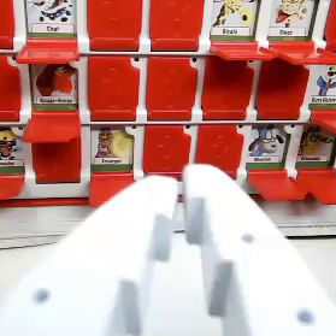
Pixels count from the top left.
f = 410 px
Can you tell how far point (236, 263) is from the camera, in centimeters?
approximately 7.4 cm

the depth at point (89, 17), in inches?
approximately 8.0 in

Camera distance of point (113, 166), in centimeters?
approximately 25.0 cm

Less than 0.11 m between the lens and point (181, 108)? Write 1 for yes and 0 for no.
0

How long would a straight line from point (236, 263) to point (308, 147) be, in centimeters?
approximately 21.2 cm

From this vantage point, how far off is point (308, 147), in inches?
approximately 10.6 in

